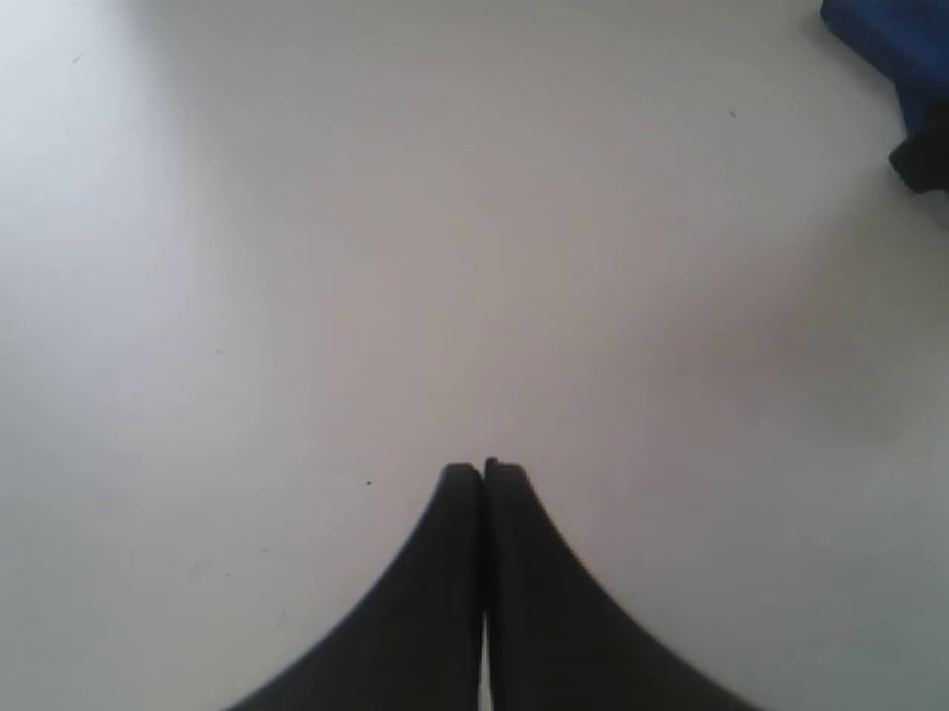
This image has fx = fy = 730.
### Does the robot need to move its hand up or down, as its camera sees things, to point at the blue towel at pixel <897, 39>?
up

### how far do I still have to push forward to be even with the blue towel at pixel <897, 39>
A rough figure will do.
31 centimeters

### Estimate how far the blue towel at pixel <897, 39> sits to the left or right of the gripper tips. A rough figure will do.
right 22 centimeters

